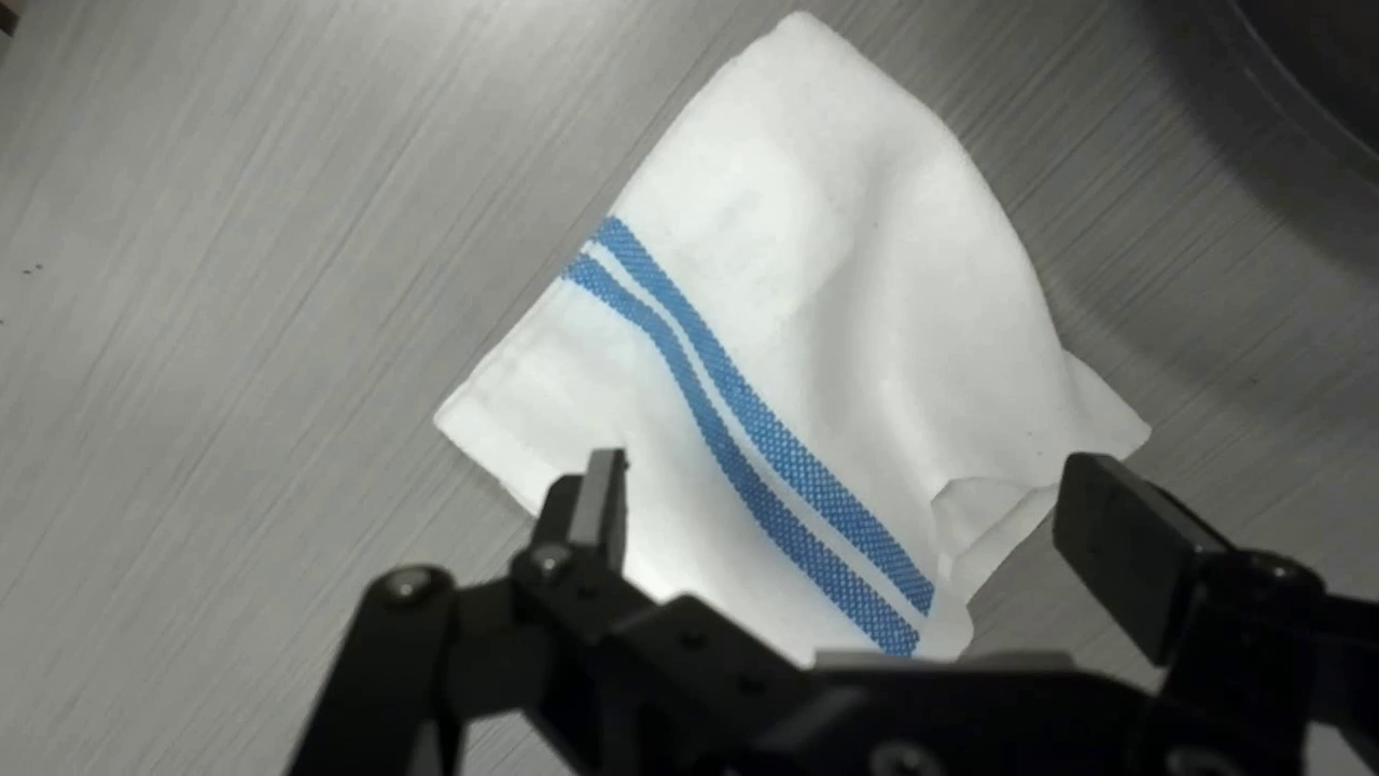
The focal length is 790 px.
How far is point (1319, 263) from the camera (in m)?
0.216
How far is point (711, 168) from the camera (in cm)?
19.2
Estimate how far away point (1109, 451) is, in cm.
20.3
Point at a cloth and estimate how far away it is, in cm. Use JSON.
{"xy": [788, 335], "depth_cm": 19.3}
